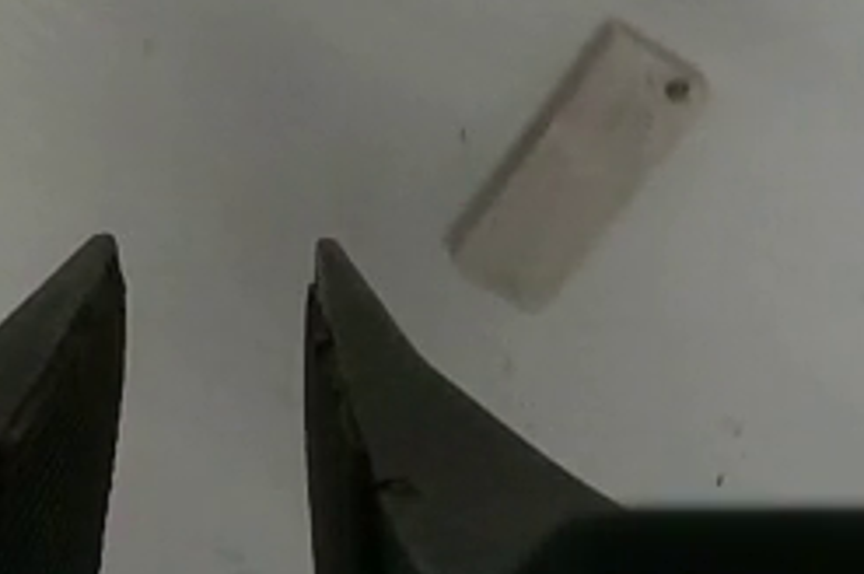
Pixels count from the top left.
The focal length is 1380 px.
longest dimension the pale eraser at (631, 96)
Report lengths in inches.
2.2 in

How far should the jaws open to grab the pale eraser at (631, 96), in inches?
0.9 in

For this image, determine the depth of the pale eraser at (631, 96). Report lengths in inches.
9.4 in

